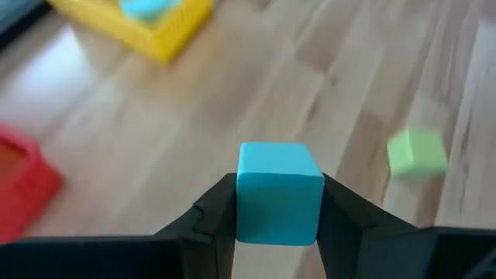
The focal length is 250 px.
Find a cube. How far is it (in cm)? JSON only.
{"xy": [279, 192], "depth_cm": 8.5}
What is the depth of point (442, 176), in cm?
21.9
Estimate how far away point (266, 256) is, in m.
0.183
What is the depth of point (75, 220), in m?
0.183
